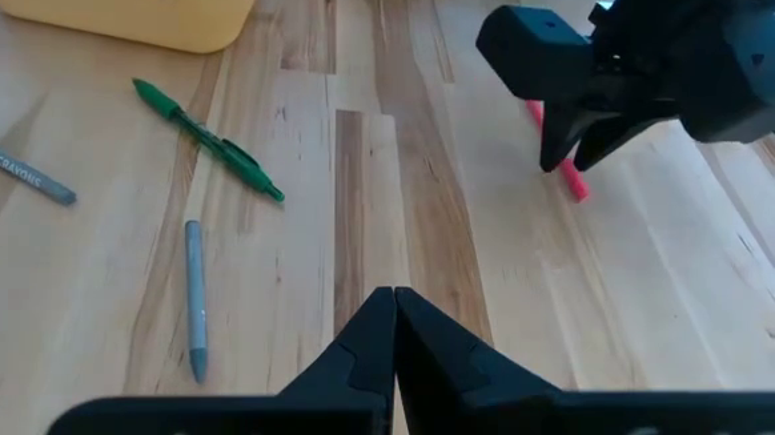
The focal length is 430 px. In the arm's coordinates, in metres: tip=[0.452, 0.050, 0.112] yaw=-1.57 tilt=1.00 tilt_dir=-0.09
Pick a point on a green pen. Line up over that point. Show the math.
Green pen: at (223, 148)
Going straight down, the gripper lands at: (343, 414)
Gap right in the image: about -0.082 m
Gap up in the image: about 0.151 m
Image right, in the arm's axes = (cos(yaw), sin(yaw)) = (cos(-1.57), sin(-1.57)) = (0.001, -1.000)
Image up, in the arm's axes = (-sin(yaw), cos(yaw)) = (1.000, 0.001)
Move = gap right * image right + gap up * image up = -0.082 * (0.001, -1.000) + 0.151 * (1.000, 0.001) = (0.151, 0.082) m
Goal = tip + move = (0.452, 0.050) + (0.151, 0.082) = (0.603, 0.132) m
Length of the move = sqrt(0.151^2 + 0.082^2) = 0.172 m
Lined up before moving (within 0.02 m)? 0.172 >= 0.02, so no
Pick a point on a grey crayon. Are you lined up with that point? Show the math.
Grey crayon: at (27, 174)
Going straight down, the gripper lands at: (343, 414)
Gap right in the image: about -0.184 m
Gap up in the image: about 0.116 m
Image right, in the arm's axes = (cos(yaw), sin(yaw)) = (cos(-1.57), sin(-1.57)) = (0.001, -1.000)
Image up, in the arm's axes = (-sin(yaw), cos(yaw)) = (1.000, 0.001)
Move = gap right * image right + gap up * image up = -0.184 * (0.001, -1.000) + 0.116 * (1.000, 0.001) = (0.116, 0.184) m
Goal = tip + move = (0.452, 0.050) + (0.116, 0.184) = (0.568, 0.234) m
Length of the move = sqrt(0.116^2 + 0.184^2) = 0.218 m
Lined up (within 0.02 m)? 0.218 >= 0.02, so no
